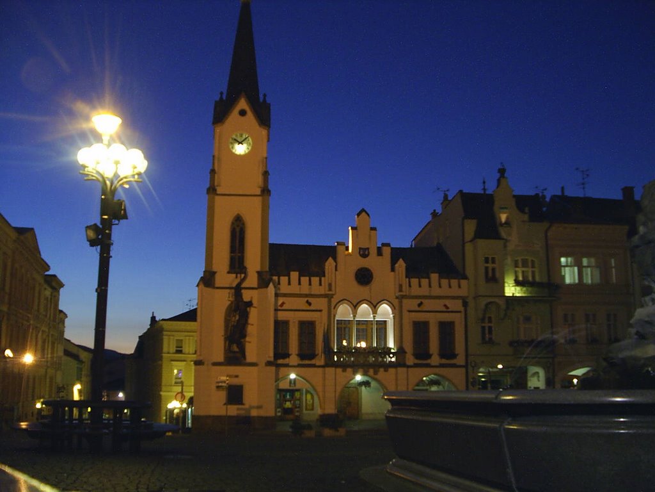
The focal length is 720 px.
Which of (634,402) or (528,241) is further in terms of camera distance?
(528,241)

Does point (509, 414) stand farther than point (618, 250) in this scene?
No

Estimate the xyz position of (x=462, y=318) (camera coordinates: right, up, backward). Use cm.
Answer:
(763, -411, -4053)

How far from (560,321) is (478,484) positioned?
36.2 m

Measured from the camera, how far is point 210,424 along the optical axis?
37.0 metres

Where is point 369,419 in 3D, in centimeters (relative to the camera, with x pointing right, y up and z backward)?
(241, -994, -4106)

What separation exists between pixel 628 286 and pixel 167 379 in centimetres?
3360

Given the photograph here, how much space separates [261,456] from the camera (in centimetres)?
1628

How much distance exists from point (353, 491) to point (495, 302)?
32.3 metres

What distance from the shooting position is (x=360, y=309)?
132 feet

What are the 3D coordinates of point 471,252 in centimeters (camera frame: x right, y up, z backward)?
(831, -39, -4119)

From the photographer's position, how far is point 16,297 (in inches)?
1708

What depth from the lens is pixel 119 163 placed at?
15.6 meters

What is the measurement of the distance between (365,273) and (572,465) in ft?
113

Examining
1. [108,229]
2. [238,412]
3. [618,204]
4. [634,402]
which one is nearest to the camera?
[634,402]

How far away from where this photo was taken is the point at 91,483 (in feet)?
35.6

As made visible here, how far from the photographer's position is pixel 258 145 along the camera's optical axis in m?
40.5

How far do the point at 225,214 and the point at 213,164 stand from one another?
294 cm

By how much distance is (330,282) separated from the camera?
130ft

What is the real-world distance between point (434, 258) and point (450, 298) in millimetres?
4149

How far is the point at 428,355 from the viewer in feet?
131

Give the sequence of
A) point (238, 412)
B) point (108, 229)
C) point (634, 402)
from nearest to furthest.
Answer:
1. point (634, 402)
2. point (108, 229)
3. point (238, 412)
